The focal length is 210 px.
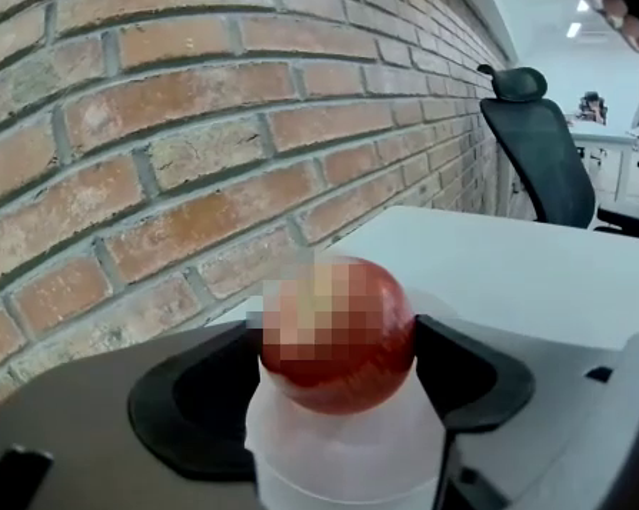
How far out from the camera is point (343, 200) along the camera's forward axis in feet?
0.930

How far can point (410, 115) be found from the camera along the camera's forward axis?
1.091 ft

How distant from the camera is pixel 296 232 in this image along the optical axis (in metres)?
0.251

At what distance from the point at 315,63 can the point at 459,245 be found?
0.907 ft

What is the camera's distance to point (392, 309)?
80 millimetres

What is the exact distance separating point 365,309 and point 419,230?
21.7cm

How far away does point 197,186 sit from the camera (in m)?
0.176

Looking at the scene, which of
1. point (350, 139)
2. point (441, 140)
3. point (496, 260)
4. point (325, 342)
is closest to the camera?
point (325, 342)

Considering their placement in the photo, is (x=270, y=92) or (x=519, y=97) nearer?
(x=270, y=92)

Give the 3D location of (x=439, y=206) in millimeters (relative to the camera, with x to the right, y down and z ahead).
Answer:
(298, -116, 476)

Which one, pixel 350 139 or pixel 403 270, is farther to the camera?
pixel 350 139

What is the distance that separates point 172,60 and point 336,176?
21.9 centimetres

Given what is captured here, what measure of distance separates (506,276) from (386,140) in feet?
0.877

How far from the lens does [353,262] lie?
0.094 metres

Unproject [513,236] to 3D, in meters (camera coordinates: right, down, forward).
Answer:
(0.213, -0.014, 0.183)

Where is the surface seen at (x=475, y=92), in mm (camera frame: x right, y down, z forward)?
(591, -611, 553)

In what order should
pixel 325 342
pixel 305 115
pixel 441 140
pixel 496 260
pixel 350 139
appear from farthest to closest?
1. pixel 441 140
2. pixel 350 139
3. pixel 305 115
4. pixel 496 260
5. pixel 325 342

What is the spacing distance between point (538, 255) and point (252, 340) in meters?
0.247

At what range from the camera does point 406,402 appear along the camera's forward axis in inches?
4.53

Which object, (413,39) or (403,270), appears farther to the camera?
(413,39)

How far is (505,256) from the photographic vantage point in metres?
0.169

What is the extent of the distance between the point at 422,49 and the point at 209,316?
62.2cm

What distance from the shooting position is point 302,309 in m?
0.081
